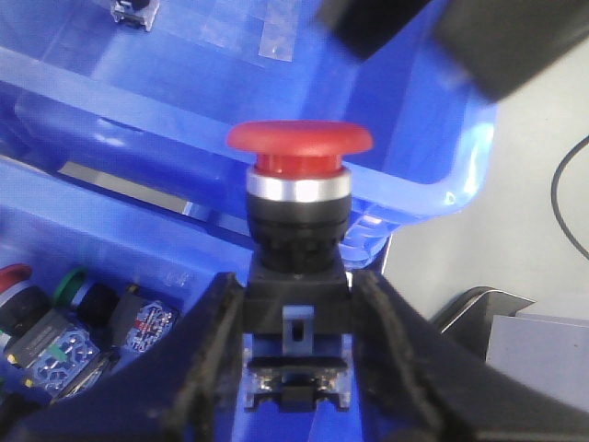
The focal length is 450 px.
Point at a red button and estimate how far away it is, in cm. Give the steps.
Pixel: (293, 149)
Edge pixels: (240, 150), (367, 150)
Span in the image = 367 - 240 = 127 px
Physical span ≈ 3.2 cm
Distance = focal length × physical span / span in the image = 450 × 3.2 / 127 = 11.3 cm
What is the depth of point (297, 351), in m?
0.12
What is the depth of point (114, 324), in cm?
29.7
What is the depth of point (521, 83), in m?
0.15
